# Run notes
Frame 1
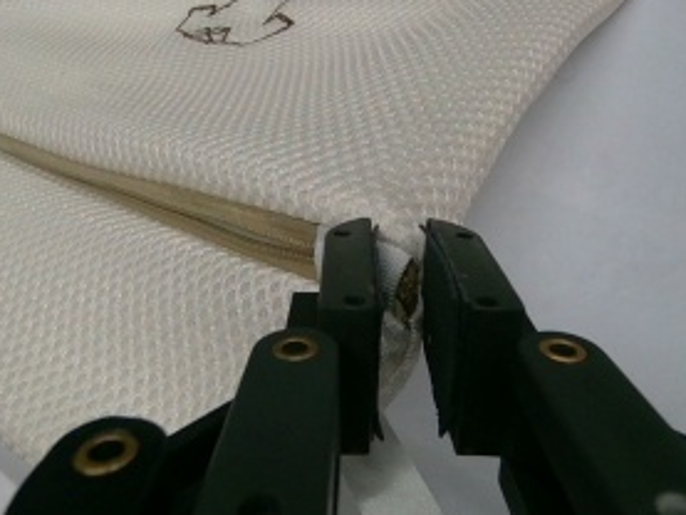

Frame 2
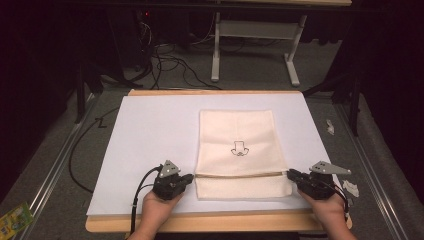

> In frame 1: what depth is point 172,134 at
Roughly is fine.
roughly 7 inches
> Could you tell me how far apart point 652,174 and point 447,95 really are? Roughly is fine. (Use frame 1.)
roughly 3 inches
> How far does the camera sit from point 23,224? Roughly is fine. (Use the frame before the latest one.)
roughly 7 inches
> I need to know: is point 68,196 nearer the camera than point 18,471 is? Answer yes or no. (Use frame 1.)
no
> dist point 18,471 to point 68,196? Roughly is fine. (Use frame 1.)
roughly 3 inches
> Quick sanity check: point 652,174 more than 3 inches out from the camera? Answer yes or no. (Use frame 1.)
yes
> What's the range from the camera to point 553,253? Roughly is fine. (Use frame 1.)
roughly 6 inches
